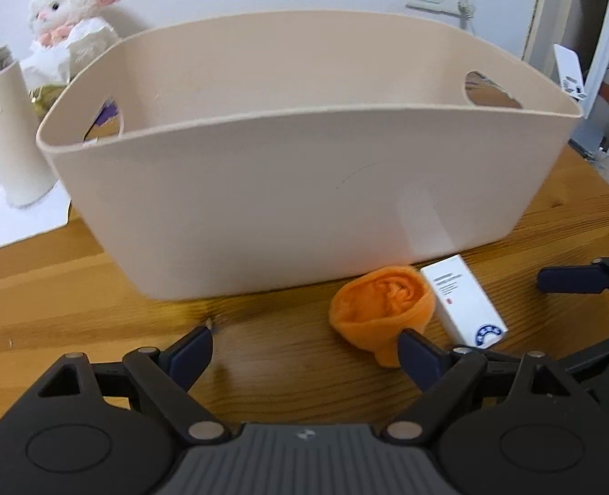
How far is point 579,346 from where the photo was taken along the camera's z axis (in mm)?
167

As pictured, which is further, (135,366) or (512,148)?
(512,148)

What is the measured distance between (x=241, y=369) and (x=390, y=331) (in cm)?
7.8

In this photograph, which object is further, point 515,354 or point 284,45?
point 284,45

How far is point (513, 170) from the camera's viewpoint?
149 mm

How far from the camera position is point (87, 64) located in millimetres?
326

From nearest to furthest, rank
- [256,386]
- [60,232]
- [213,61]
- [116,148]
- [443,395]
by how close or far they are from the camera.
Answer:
1. [443,395]
2. [116,148]
3. [256,386]
4. [60,232]
5. [213,61]

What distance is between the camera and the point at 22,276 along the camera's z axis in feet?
0.65

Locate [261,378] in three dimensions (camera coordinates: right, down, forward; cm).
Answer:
(-2.2, 6.7, 16.4)

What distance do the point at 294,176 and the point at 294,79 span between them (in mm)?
203

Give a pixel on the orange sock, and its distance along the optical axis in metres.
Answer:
(380, 306), 0.172 metres

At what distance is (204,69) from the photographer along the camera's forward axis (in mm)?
253

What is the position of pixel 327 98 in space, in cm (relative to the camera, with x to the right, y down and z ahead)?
(2.1, -14.2, 30.1)

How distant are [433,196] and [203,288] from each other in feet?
0.41

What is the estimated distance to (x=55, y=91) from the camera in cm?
28.1

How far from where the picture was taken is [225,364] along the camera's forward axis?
167mm

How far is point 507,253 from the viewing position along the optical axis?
220mm

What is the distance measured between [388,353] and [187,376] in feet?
0.32
